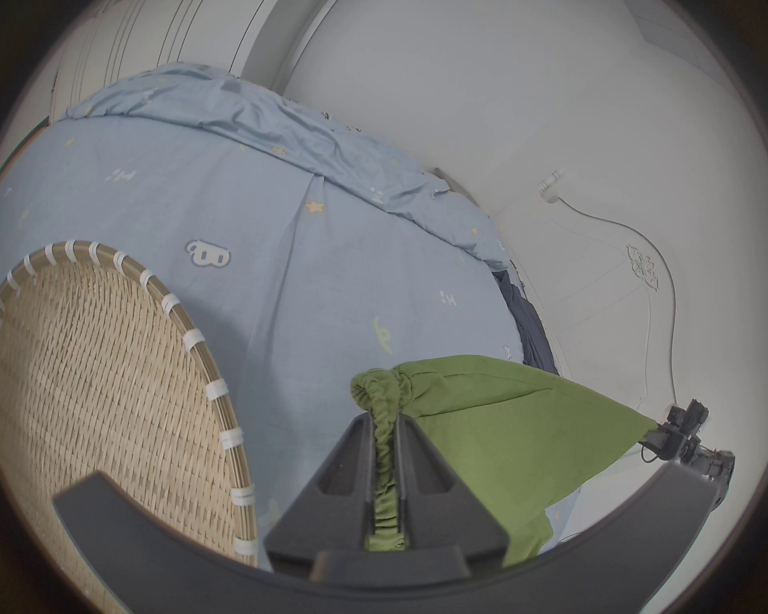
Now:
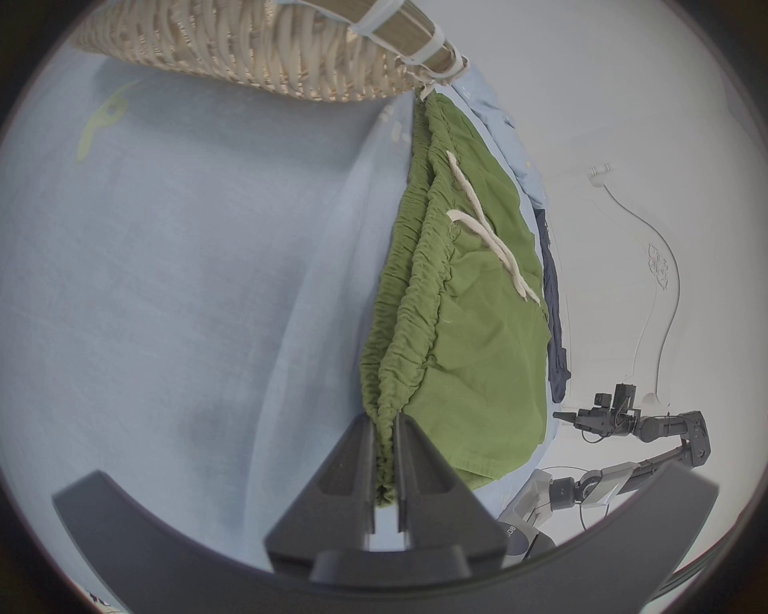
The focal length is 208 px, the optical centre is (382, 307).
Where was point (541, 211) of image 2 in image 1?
[504, 273]
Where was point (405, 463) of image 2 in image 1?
on the gripper
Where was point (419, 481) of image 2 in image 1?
on the gripper
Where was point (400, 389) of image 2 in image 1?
moved
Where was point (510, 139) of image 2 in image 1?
[445, 217]
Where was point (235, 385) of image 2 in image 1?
out of view
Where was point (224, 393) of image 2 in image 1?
out of view
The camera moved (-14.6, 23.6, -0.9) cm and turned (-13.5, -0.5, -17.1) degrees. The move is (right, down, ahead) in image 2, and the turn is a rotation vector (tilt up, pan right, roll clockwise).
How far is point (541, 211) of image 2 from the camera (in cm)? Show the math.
Same point in image 1: (504, 273)
Lens distortion: too large to triangulate
Estimated depth ≈ 64.4 cm
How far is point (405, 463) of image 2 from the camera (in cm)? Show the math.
Same point in image 1: it moves with the camera, so can't triangulate
Estimated depth ≈ 5.8 cm
